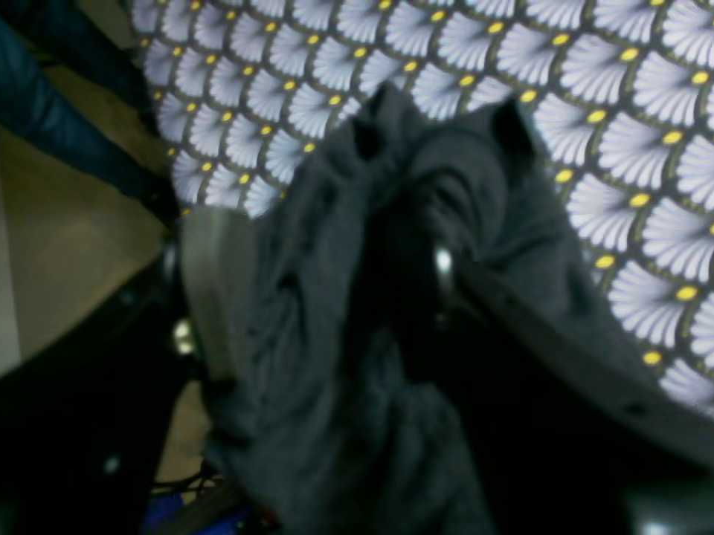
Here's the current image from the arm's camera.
**Which one is farther, camera-wise: pixel 431,119 or pixel 136,174?**
I think pixel 136,174.

**Compare the depth of pixel 616,256 and pixel 57,239; which is closer to the camera?**
Pixel 616,256, it seems.

**the depth at pixel 92,204 (centimetres)?**
That's 121.3 centimeters.

**How far apart, point to point, are pixel 616,256 and pixel 92,204 (centimetres)?**
Approximately 141.8 centimeters.

**Report the point-to-point distance between pixel 188,185 and pixel 431,119. (in centimetres)**
I'd say 12.6 centimeters.

**the depth at pixel 188,185 (centimetres)?**
20.9 centimeters from the camera.

**the camera and pixel 684,347 more than 30 centimeters apart? Write 1 for yes and 0 for no.**
0

